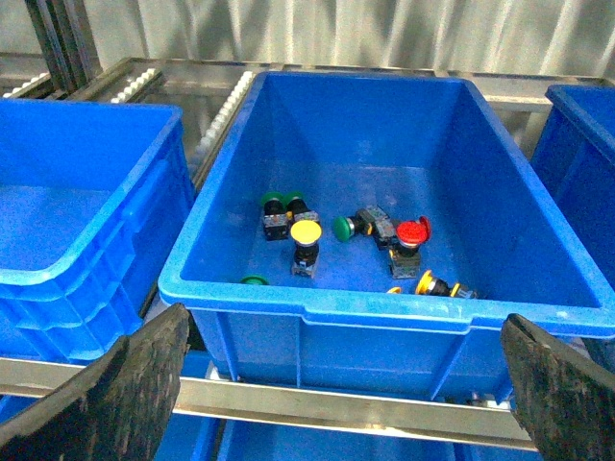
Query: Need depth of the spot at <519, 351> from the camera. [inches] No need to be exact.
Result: About 4 in.
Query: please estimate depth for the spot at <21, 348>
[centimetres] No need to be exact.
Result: Roughly 39 cm from the viewpoint.
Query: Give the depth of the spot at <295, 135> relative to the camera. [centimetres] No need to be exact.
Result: It's about 70 cm away.
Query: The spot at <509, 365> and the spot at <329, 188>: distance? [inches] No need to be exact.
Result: About 23 in, straight-line.
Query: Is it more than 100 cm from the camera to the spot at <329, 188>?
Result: nope
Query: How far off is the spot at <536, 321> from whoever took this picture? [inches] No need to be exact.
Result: I'd say 11 in.
